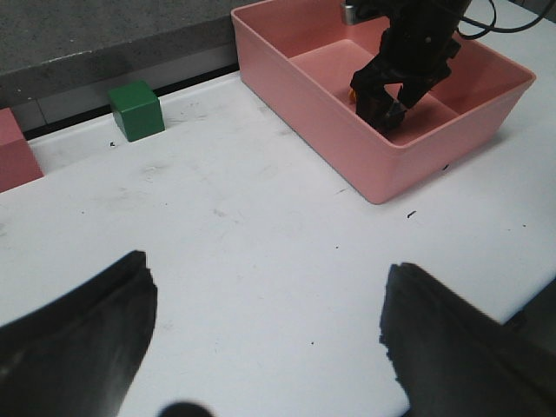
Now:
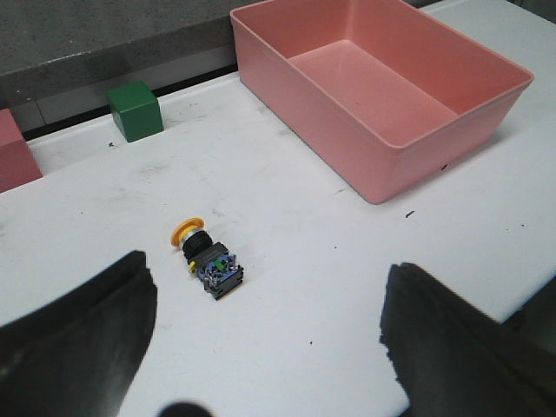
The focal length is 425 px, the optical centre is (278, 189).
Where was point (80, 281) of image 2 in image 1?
[81, 280]
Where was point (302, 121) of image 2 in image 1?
[303, 120]
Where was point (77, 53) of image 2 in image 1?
[78, 52]
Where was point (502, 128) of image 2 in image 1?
[504, 128]
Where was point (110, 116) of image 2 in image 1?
[111, 116]
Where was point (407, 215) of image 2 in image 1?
[408, 215]
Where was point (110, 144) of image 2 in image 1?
[111, 144]
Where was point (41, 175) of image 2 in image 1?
[42, 174]
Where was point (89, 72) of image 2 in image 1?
[89, 71]
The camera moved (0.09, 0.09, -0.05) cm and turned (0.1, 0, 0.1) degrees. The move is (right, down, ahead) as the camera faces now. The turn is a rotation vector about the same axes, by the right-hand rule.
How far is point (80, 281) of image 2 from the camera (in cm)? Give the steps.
Same point in image 1: (81, 280)
Lens distortion: small
With the camera's turn undone = (81, 280) rotated by (-0.1, 0, -0.1) degrees = (81, 281)
Parallax in x = 81 - 80 = 1 px, too small to triangulate
Estimated depth ~ 41.0 cm
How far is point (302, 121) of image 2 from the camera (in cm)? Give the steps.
Same point in image 1: (303, 120)
Lens distortion: small
With the camera's turn undone = (303, 120) rotated by (-0.1, 0, -0.1) degrees = (303, 121)
Parallax in x = 303 - 302 = 1 px, too small to triangulate
Estimated depth ~ 52.5 cm
